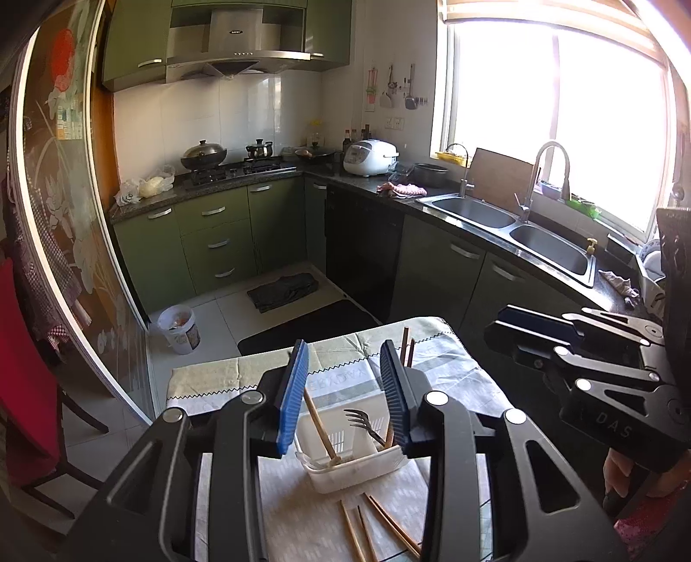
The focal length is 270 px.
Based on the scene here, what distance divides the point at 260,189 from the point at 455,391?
1.52 meters

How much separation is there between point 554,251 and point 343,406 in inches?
45.12

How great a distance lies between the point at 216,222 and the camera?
57.28 inches

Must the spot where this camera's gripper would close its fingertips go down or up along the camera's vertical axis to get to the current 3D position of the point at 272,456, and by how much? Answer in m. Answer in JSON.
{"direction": "down", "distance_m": 0.017}

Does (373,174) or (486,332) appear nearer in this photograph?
(486,332)

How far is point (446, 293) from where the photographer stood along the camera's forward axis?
1023mm

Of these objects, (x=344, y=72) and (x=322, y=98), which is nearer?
(x=344, y=72)

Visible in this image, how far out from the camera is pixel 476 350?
0.96 m

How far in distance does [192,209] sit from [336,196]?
0.84 meters

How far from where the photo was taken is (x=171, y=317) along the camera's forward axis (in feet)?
4.34

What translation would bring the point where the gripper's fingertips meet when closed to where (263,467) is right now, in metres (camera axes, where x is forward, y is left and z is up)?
(0.174, 0.115, -0.231)

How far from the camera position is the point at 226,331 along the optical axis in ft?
4.90

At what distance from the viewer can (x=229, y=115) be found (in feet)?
5.15

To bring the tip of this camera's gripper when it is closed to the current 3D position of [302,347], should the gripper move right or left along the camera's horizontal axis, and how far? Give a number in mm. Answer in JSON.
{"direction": "left", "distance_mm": 18}

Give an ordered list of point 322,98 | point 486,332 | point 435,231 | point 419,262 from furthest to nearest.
point 322,98 → point 419,262 → point 435,231 → point 486,332

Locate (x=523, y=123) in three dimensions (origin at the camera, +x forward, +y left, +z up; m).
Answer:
(0.978, -0.957, 0.849)

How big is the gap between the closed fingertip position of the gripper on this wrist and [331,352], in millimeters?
383

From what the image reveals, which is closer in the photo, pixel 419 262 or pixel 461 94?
pixel 419 262

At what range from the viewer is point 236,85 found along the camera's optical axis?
146.6 cm

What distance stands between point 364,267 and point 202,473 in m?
1.27

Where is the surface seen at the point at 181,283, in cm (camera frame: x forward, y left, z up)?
(149.2, 104.7, -0.1)

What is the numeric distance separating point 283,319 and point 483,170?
4.742 feet

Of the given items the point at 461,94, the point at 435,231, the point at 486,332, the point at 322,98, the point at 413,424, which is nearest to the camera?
the point at 413,424

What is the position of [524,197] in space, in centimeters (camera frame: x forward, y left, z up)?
(100.7, -86.6, 40.8)

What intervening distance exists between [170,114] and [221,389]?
6.305 feet

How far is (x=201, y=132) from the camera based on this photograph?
4.949 ft

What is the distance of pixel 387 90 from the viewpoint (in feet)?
4.78
